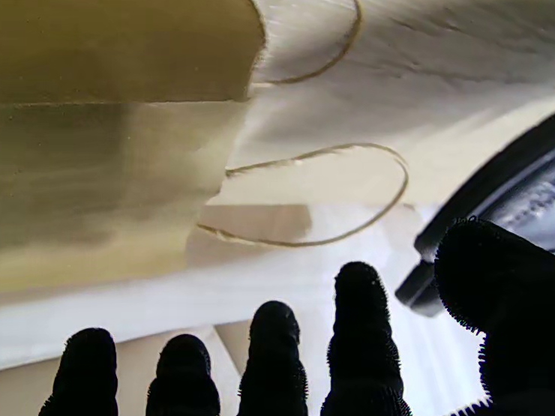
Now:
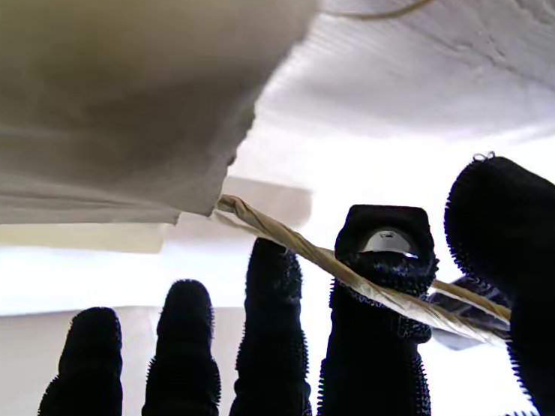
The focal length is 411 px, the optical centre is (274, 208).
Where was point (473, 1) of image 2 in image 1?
[376, 33]
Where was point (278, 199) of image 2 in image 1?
[279, 219]
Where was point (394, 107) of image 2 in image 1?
[352, 119]
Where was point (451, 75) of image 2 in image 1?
[386, 86]
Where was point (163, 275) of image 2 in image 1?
[193, 300]
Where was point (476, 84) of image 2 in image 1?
[409, 88]
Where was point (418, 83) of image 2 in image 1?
[363, 97]
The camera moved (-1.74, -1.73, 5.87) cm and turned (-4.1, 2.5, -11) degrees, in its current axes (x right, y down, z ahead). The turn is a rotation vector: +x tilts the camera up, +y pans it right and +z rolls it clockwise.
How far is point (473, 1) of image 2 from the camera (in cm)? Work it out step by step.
Same point in image 1: (376, 33)
Lens distortion: small
Corrected for the turn = (376, 33) rotated by (4.1, -2.5, 11) degrees = (395, 21)
Disparity in x = 395 − 473 = -78 px
Pixels from centre = 395 − 274 = 121 px
Depth = (focal length × move right − pixels from centre × move ahead) / disparity = (411 × (-1.74) − 121 × 5.87) / (-78) = (-715.14 − 710.27) / (-78) = -1425.41 / (-78) = 18.3 cm
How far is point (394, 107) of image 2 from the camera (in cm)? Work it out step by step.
Same point in image 1: (352, 119)
Lens distortion: small
Corrected for the turn = (352, 119) rotated by (4.1, -2.5, 11) degrees = (353, 104)
Disparity in x = 353 − 394 = -41 px
Pixels from centre = 353 − 274 = 79 px
Depth = (focal length × move right − pixels from centre × move ahead) / disparity = (411 × (-1.74) − 79 × 5.87) / (-41) = (-715.14 − 463.73) / (-41) = -1178.87 / (-41) = 28.8 cm
